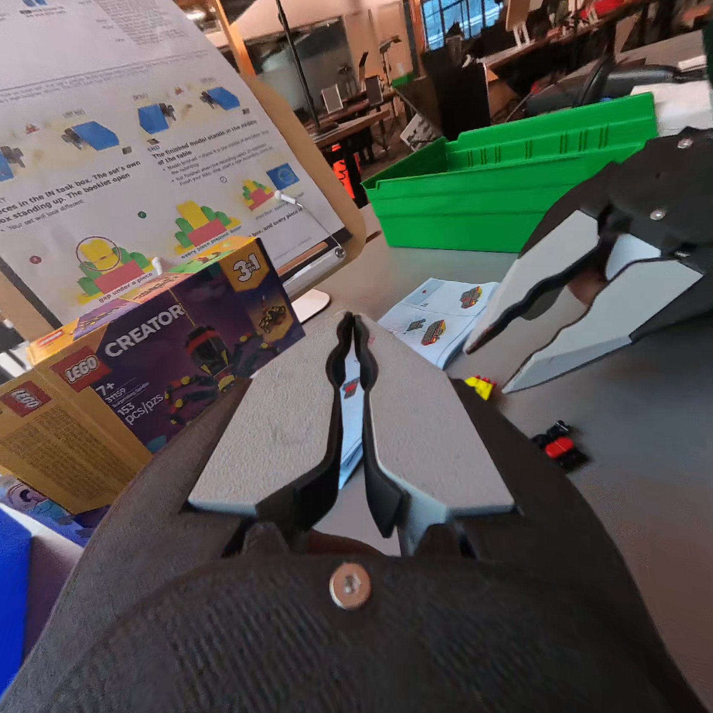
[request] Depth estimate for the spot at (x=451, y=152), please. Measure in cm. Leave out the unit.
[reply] 56.8
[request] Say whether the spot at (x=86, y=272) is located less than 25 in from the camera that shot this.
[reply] yes
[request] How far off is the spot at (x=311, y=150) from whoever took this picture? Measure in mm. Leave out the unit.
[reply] 398
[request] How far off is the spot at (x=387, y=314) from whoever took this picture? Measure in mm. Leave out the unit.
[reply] 375
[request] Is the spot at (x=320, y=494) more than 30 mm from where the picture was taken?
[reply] yes
